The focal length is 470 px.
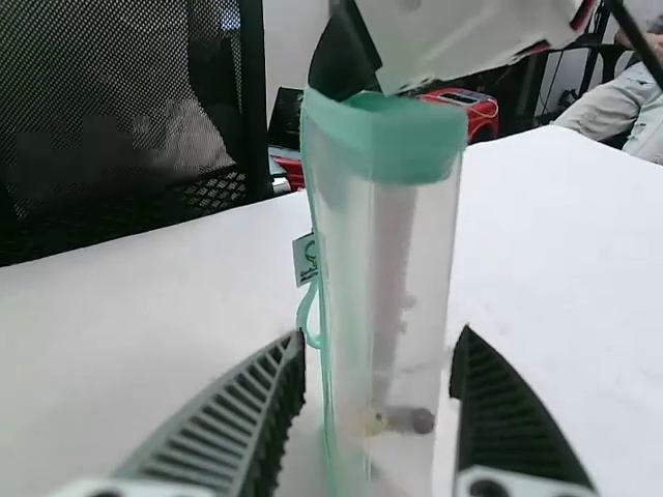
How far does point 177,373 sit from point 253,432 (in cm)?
26.8

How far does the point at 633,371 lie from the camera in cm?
32.1

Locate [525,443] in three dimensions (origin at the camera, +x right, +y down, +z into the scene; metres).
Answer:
(0.039, 0.039, 0.094)

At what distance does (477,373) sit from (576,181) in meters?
0.54

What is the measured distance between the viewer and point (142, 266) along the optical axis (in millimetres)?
443

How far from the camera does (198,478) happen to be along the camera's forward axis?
0.268ft

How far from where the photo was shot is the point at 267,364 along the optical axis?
0.12 m

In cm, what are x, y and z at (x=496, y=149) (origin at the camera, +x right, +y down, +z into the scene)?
(22.9, -13.9, 65.6)

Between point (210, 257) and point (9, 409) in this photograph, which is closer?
point (9, 409)

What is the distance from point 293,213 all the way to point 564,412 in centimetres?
32.4

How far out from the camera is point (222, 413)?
0.10 metres

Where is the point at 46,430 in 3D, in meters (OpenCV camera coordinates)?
(-0.185, 0.117, 0.301)

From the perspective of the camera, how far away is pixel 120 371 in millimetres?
340

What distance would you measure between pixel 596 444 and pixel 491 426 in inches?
9.02

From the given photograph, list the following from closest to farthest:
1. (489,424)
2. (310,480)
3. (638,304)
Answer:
(489,424), (310,480), (638,304)

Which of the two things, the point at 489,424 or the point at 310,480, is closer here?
the point at 489,424

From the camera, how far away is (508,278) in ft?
1.36

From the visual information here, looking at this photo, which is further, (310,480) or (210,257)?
(210,257)

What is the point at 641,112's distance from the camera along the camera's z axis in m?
1.38

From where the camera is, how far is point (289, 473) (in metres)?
0.27

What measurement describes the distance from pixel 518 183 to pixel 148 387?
0.46 metres

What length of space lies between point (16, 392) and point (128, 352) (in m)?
0.08

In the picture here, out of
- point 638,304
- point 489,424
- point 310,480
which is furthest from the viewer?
point 638,304
